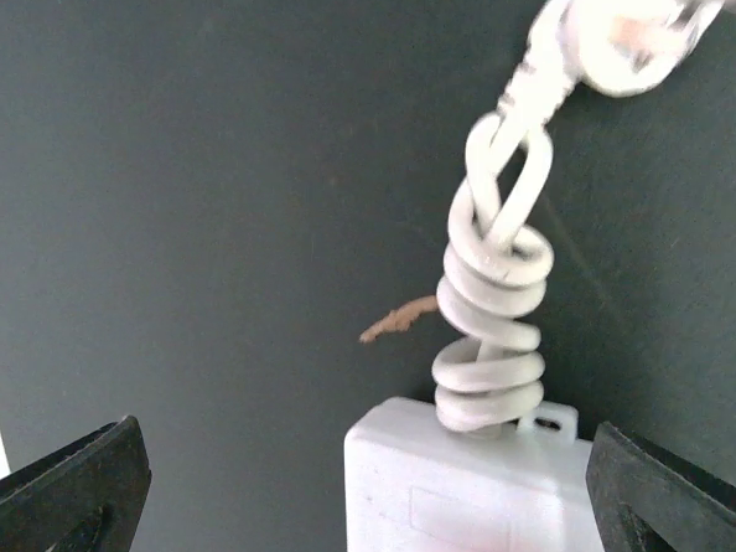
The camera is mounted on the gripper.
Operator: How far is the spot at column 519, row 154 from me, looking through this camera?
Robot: 13 centimeters
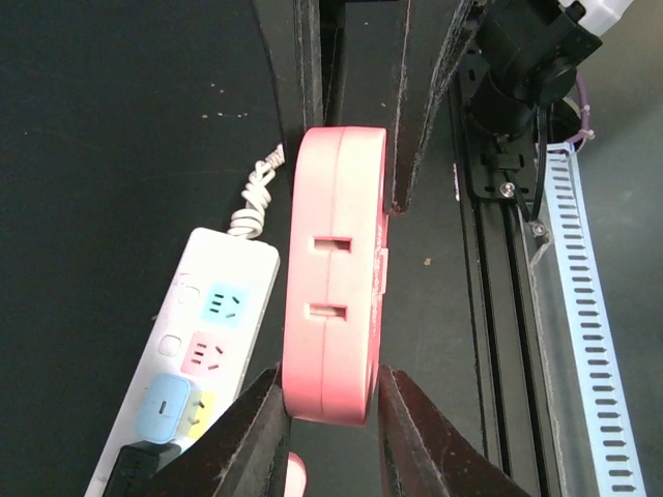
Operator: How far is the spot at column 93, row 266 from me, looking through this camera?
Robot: 37 centimeters
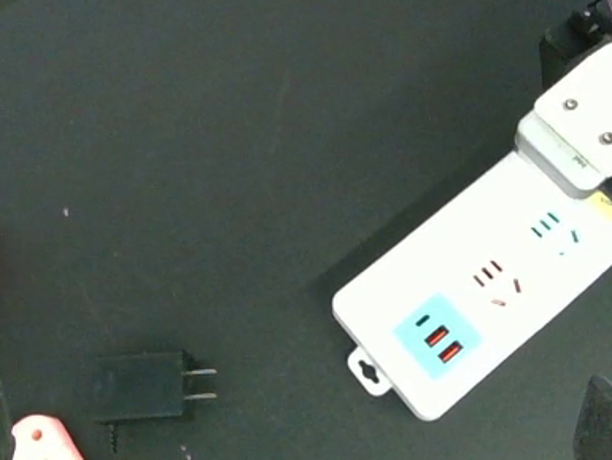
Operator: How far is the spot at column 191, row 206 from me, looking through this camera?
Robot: 39 centimeters
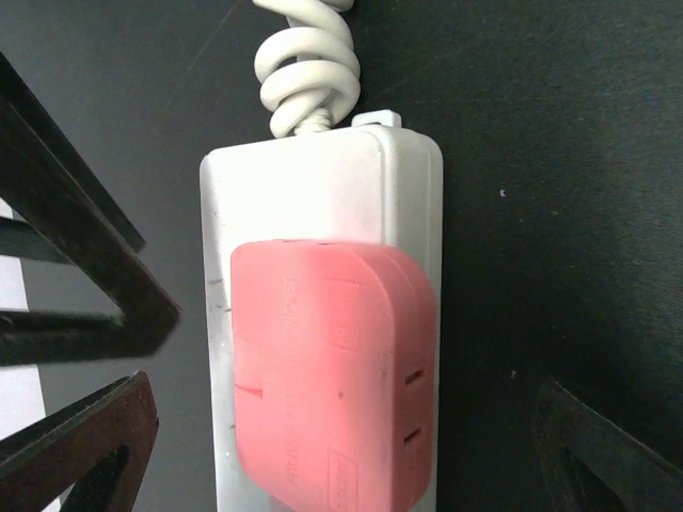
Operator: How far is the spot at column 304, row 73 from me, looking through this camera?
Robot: 12 centimeters
